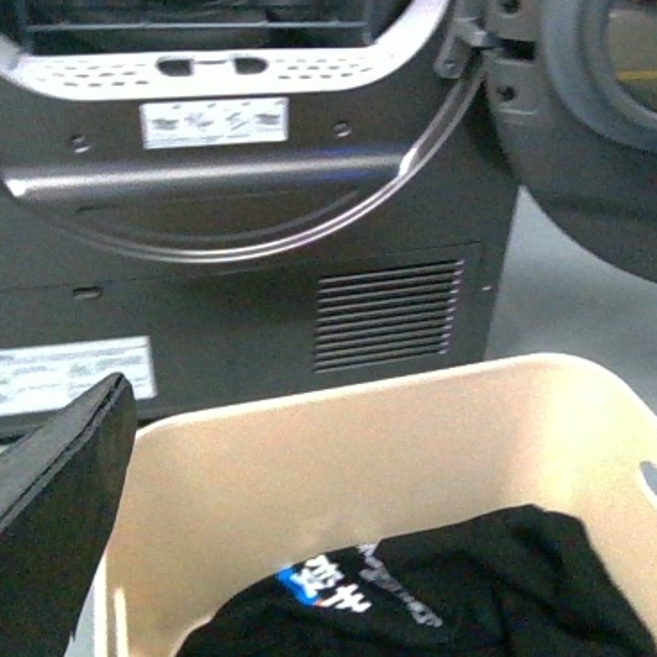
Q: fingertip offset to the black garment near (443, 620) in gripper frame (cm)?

right: 4.9 centimeters, then down: 36.0 centimeters, then forward: 20.8 centimeters

